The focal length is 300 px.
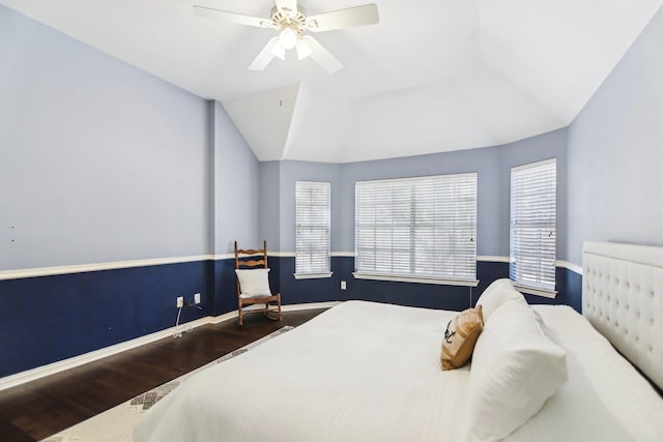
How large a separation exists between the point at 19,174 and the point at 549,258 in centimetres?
501

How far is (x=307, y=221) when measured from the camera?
4.64m

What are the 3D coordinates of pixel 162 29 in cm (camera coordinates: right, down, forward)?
(-147, -166, 259)

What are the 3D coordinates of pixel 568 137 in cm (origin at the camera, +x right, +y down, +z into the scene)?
(238, -84, 300)

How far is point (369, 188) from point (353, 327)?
2.91m

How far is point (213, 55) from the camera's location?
2.96 meters

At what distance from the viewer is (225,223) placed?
410cm

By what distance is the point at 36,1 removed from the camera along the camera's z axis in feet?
7.45

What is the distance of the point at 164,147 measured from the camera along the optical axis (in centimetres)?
347

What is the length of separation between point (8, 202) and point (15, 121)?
65 cm

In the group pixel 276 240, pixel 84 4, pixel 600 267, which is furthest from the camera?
pixel 276 240

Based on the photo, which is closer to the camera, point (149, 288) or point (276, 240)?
point (149, 288)

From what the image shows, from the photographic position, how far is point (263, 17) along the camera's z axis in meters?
2.47

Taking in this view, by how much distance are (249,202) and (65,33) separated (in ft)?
8.39

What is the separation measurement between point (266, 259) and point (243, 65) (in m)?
2.51

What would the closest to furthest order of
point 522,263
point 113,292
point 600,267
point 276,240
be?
point 600,267
point 113,292
point 522,263
point 276,240

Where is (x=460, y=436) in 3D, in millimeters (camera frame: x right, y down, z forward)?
(433, 724, 1003)

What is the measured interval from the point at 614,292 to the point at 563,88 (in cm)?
177

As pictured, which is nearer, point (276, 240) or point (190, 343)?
point (190, 343)

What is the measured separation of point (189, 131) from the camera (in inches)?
147

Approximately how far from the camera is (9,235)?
2.34m

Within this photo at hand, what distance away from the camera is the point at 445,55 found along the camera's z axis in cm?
291
